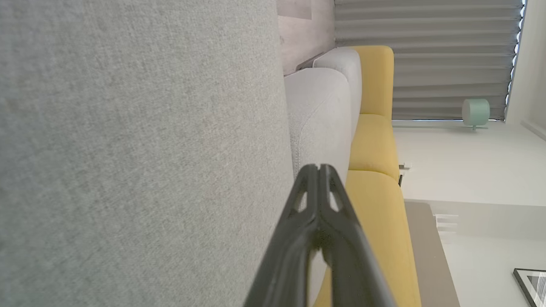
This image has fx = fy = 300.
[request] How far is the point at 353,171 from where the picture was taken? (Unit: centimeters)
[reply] 172.5cm
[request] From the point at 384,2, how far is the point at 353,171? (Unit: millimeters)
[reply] 2388mm
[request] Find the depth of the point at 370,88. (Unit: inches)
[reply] 106.3in
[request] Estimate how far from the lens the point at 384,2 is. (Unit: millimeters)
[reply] 3111mm
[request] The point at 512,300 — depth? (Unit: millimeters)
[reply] 1395mm
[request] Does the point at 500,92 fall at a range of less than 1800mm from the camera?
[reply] no
